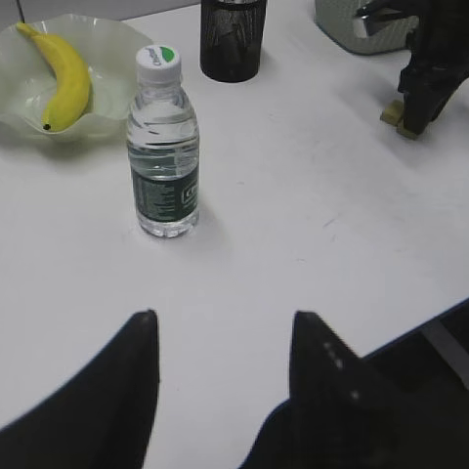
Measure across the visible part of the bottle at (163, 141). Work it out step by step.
Physical size ≈ 5.5 cm
Endpoints: (127, 141), (198, 141)
Size in the image = 198 − 127 = 71 px
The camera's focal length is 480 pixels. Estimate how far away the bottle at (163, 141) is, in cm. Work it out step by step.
Distance from the camera = focal length × physical size / size in the image = 480 × 5.5 / 71 = 37.2 cm
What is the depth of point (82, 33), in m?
0.60
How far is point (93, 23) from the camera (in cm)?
59.5
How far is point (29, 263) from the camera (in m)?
0.42
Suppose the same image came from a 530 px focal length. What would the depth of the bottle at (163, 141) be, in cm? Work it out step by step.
Distance from the camera = focal length × physical size / size in the image = 530 × 5.5 / 71 = 41.1 cm
